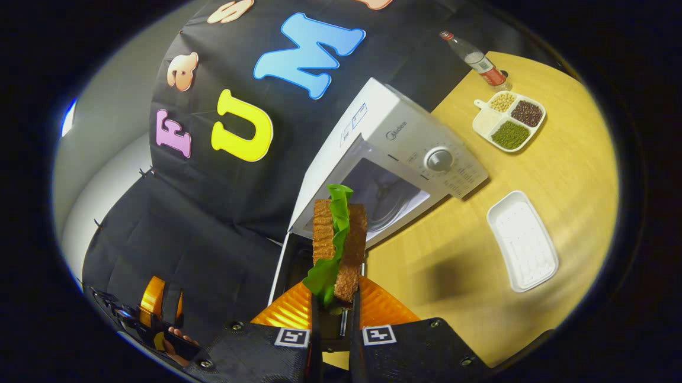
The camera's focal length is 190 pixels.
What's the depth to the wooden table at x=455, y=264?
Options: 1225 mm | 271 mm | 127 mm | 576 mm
271 mm
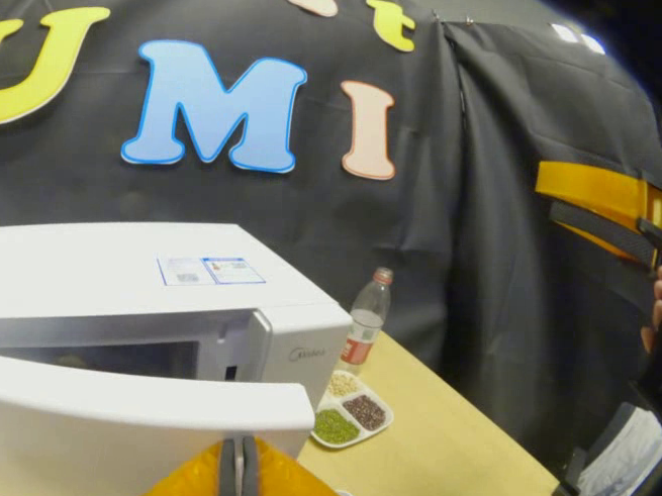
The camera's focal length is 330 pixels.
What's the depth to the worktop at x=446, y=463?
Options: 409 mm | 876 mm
409 mm
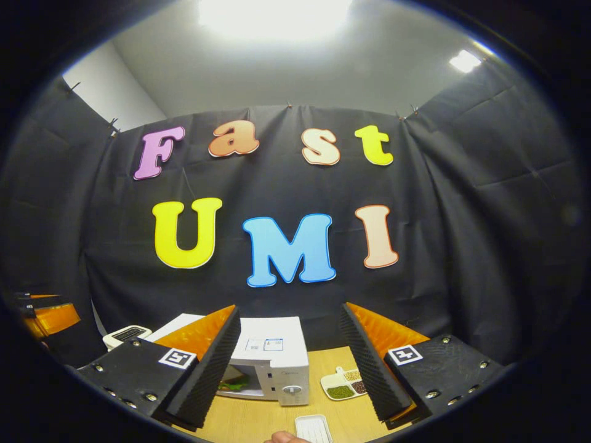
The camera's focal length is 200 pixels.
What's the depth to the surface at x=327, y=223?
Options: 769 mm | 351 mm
769 mm
